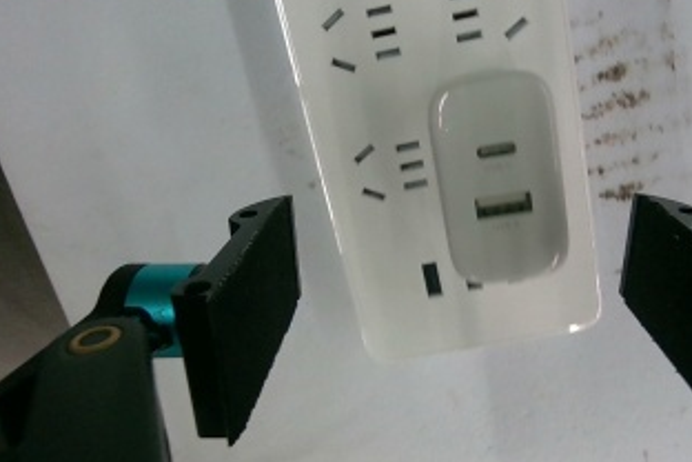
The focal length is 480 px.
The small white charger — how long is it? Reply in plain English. Looks like 2.7 inches.
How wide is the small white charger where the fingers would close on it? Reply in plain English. Approximately 1.5 inches.
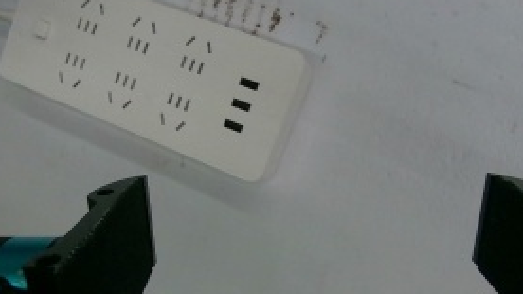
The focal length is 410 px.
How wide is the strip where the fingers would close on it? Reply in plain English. Approximately 3.4 inches.
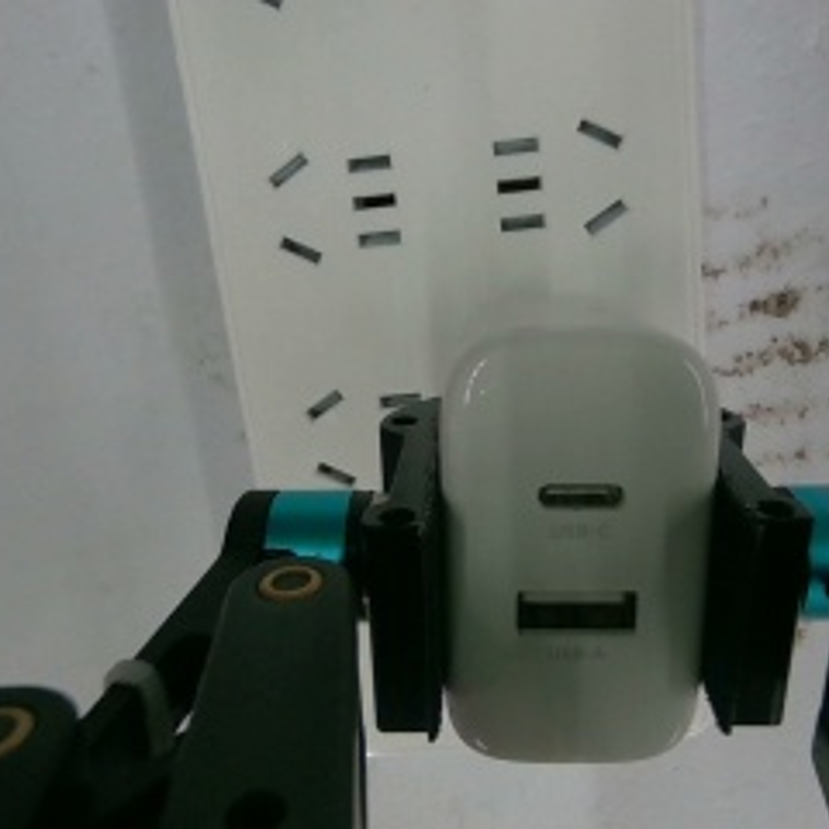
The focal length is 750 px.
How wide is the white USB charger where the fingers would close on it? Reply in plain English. Approximately 1.2 inches.
